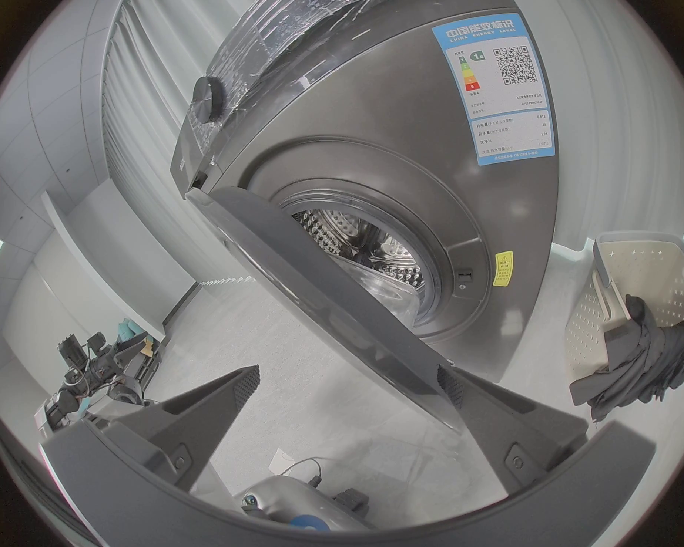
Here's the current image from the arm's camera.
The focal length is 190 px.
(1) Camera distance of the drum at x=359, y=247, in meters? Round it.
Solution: around 0.69 m
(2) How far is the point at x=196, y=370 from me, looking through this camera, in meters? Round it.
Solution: around 1.24 m
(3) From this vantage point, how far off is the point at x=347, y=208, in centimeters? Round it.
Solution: around 23 cm
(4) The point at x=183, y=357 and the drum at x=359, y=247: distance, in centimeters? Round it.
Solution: around 206 cm
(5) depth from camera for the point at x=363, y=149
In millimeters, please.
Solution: around 160 mm
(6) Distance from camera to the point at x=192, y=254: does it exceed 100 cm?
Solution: yes
